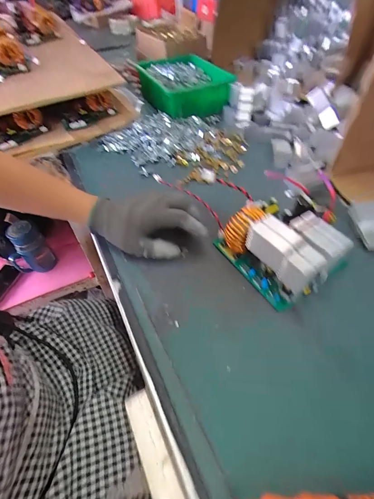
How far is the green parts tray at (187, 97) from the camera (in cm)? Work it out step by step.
Edge pixels: (141, 92), (235, 78)
Physical size ≈ 24.0 cm
Size in pixels = sqrt((235 - 141)^2 + (92 - 78)^2) = 95 px
Focal length ≈ 260 px
Distance from the camera = focal length * physical size / size in pixels = 260 * 24.0 / 95 = 65.7 cm
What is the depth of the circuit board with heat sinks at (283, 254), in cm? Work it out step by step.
Edge pixels: (247, 200), (325, 281)
Physical size ≈ 13.6 cm
Size in pixels = sqrt((325 - 247)^2 + (281 - 200)^2) = 112 px
Distance from the camera = focal length * physical size / size in pixels = 260 * 13.6 / 112 = 31.6 cm
